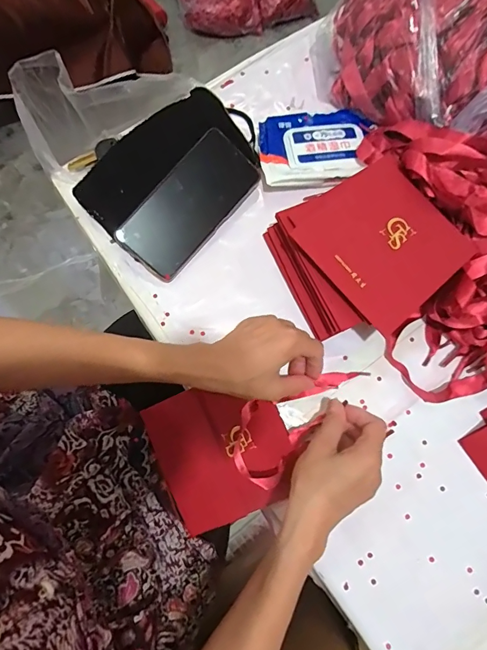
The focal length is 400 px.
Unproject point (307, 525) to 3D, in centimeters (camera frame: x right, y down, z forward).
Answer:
(5.2, 16.3, 32.3)

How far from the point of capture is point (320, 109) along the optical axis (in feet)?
1.606

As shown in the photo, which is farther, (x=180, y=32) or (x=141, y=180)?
(x=180, y=32)

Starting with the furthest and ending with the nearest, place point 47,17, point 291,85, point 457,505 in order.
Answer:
point 47,17 → point 291,85 → point 457,505

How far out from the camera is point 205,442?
1.375 ft

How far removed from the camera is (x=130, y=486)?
1.564 feet

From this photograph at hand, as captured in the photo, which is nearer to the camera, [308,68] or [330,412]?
[330,412]

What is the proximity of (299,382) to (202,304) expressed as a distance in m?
0.139

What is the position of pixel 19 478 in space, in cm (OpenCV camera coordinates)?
(-22.4, 15.3, 39.7)

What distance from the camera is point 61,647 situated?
25.8 centimetres

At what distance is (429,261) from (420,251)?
1.4cm

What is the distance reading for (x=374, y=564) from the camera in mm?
398

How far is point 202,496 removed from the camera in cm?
41.1

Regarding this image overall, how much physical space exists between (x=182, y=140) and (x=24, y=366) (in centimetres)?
28.4

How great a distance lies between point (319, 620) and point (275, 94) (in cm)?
61.5

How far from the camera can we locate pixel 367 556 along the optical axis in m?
0.399

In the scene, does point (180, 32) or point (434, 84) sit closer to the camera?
point (434, 84)

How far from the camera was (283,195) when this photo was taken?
48.0 cm

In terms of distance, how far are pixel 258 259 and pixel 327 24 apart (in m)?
0.296

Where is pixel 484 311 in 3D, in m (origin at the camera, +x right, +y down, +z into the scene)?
(0.253, -0.014, 0.416)

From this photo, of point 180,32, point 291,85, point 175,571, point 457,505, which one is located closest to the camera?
point 457,505

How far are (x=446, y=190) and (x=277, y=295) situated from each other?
21.1 centimetres

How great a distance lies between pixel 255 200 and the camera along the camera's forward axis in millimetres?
472
